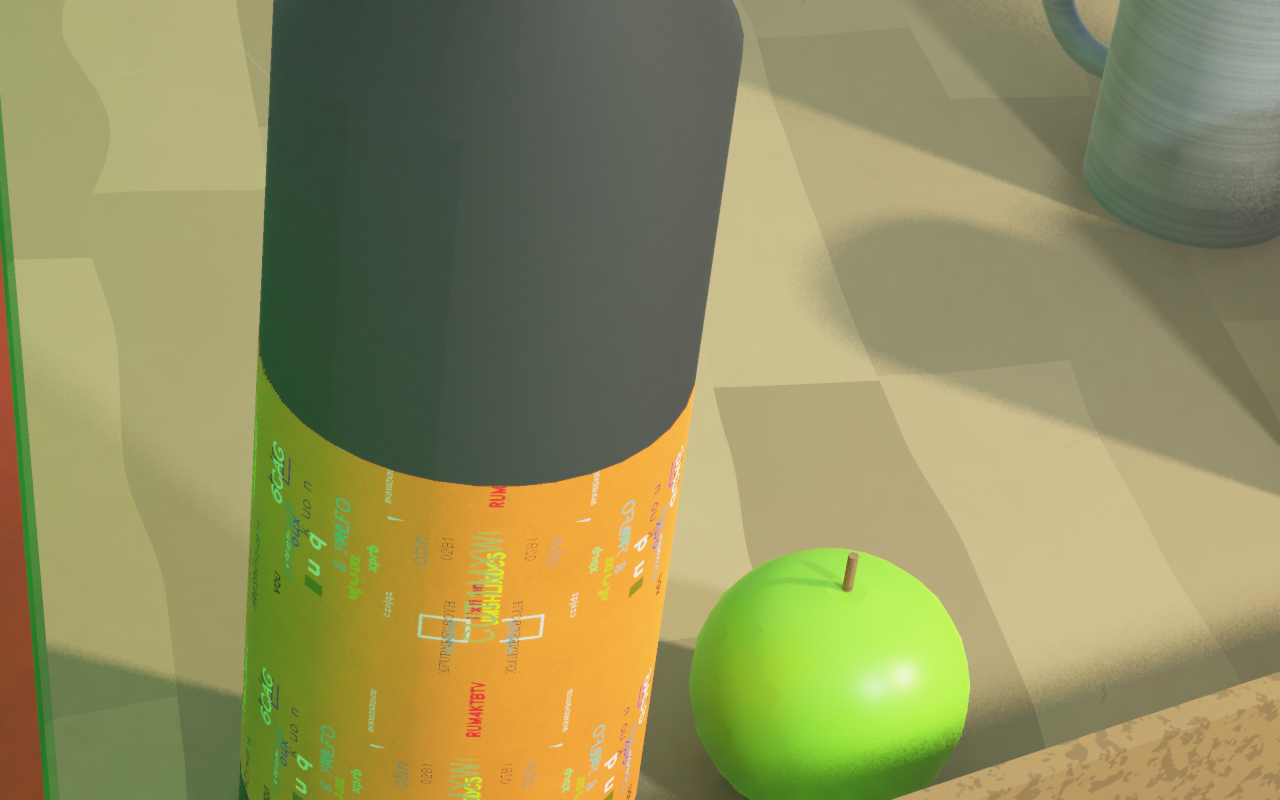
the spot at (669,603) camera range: 33.6 inches.
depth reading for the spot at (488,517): 25.3 inches.
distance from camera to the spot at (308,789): 27.5 inches.
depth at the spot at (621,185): 23.7 inches.
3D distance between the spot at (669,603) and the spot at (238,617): 4.3 inches.
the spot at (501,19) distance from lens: 23.1 inches.
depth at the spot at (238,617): 32.7 inches.
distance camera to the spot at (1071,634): 33.8 inches.
